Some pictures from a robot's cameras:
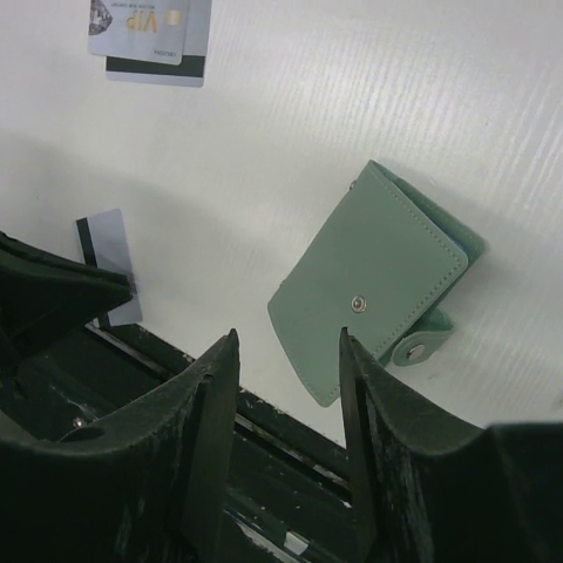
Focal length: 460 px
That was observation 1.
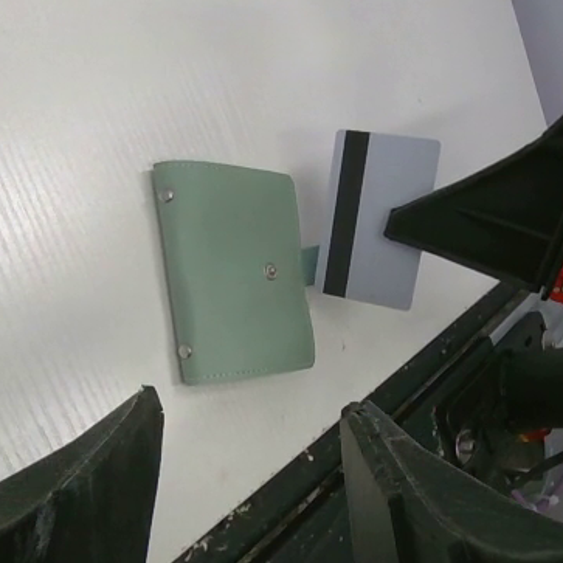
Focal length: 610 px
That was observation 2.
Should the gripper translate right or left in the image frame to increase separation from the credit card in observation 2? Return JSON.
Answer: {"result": "left"}
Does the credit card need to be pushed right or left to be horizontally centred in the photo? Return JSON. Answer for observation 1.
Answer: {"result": "right"}
